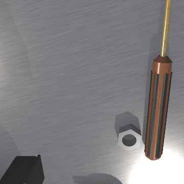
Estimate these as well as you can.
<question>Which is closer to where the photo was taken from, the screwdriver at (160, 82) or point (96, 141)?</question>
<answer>The screwdriver at (160, 82)</answer>
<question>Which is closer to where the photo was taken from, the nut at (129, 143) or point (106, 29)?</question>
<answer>Point (106, 29)</answer>
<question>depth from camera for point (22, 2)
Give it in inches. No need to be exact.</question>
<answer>6 in</answer>
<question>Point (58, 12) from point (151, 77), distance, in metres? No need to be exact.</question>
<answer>0.07 m</answer>
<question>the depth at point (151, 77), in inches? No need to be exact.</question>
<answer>6 in</answer>
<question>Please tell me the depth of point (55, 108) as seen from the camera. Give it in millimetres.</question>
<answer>176 mm</answer>
